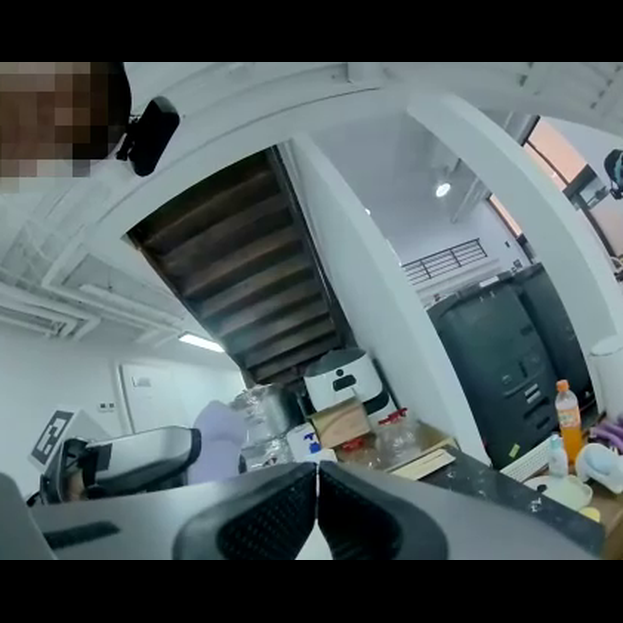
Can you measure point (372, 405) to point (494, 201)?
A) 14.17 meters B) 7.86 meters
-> B)
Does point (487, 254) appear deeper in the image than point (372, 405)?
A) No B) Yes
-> B)
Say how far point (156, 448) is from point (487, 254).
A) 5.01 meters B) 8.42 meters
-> B)
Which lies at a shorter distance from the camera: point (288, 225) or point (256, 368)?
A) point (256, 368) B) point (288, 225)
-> B)
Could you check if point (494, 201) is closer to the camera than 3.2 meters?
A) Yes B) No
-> B)
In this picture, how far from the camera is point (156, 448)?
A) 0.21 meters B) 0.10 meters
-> B)
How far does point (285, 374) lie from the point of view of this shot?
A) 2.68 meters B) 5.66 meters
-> A)
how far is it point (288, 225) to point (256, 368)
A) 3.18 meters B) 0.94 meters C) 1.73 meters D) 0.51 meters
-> C)
